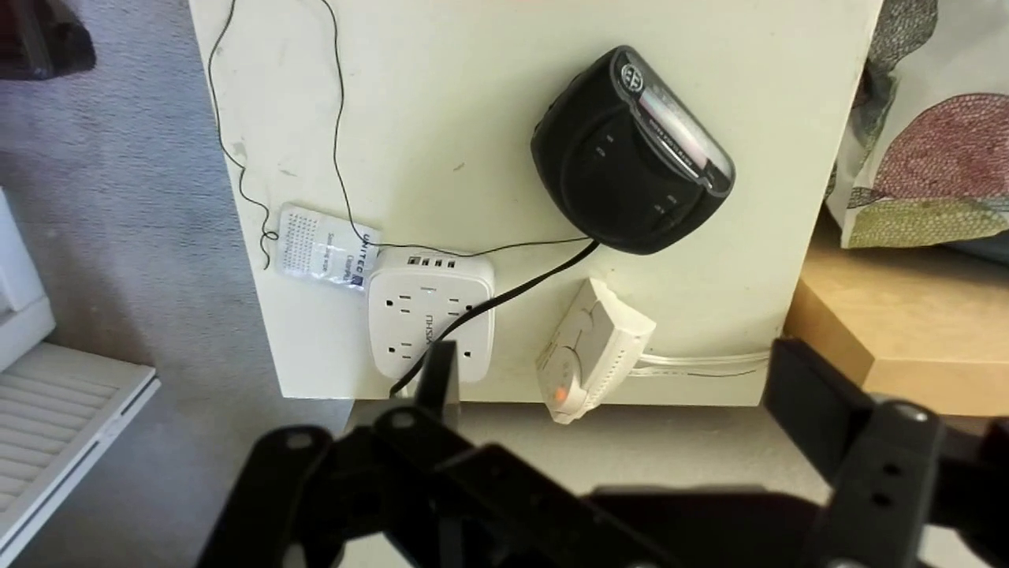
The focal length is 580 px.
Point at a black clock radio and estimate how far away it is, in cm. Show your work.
Pixel: (623, 181)
Opposite edges: (563, 91), (689, 233)
Size in the image = sqrt((689 - 563)**2 + (233 - 91)**2) = 190 px
True size ~ 13.4 cm
Distance from the camera = focal length * true size / size in the image = 580 * 13.4 / 190 = 40.9 cm
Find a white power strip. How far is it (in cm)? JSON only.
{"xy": [430, 316], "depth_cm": 45.6}
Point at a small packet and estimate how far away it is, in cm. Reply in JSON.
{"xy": [326, 246], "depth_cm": 46.8}
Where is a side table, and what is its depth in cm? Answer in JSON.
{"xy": [441, 102], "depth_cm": 41.3}
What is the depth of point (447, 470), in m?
0.092
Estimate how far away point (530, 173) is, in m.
0.439
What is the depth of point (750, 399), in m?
0.543
